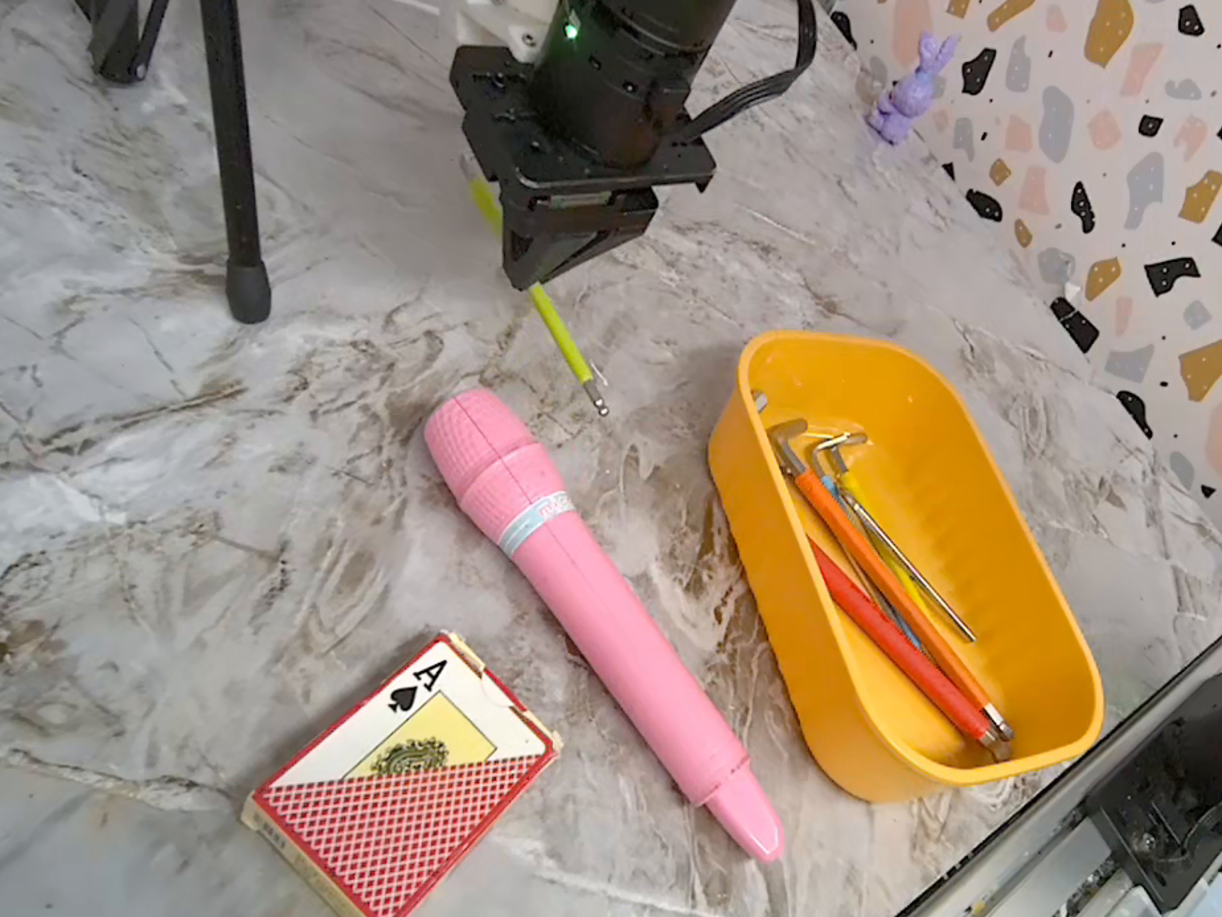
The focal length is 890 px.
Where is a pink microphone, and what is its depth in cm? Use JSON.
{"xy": [499, 470], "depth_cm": 37.3}
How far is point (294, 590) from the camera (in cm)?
34.9
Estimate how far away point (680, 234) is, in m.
0.585
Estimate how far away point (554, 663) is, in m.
0.388
